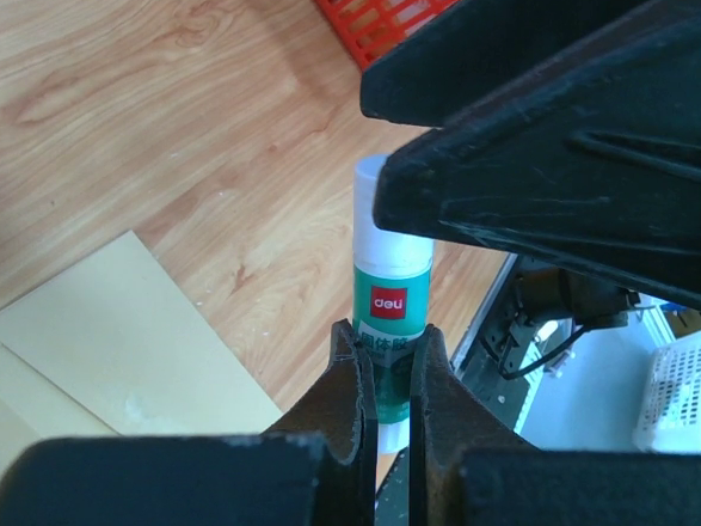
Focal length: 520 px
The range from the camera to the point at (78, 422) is thirty centimetres.
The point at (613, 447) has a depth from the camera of sixty-eight centimetres.
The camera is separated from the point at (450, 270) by fifty-four centimetres.
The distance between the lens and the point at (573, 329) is sixty-five centimetres.
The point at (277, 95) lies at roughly forty-four centimetres from the camera.
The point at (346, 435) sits seven centimetres from the camera.
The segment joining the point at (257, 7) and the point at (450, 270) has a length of thirty centimetres.
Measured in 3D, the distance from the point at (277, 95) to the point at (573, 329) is forty-seven centimetres.
